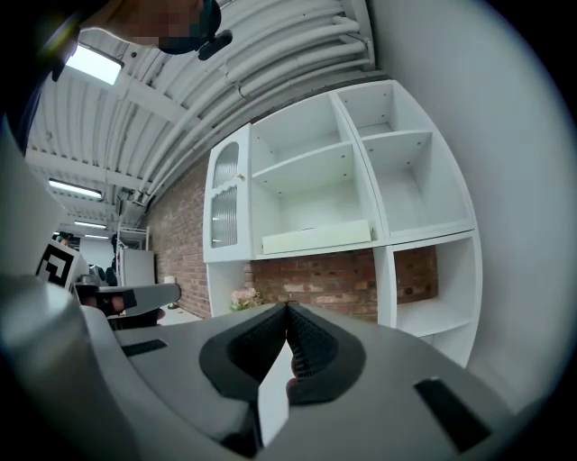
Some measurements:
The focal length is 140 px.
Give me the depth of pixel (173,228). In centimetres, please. 148.2 centimetres
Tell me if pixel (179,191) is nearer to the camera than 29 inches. nope
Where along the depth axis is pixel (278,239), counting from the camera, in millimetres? 421 millimetres
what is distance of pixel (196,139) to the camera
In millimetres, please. 1167 millimetres
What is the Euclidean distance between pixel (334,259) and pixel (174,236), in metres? 1.878 metres
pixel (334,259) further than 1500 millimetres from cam nope
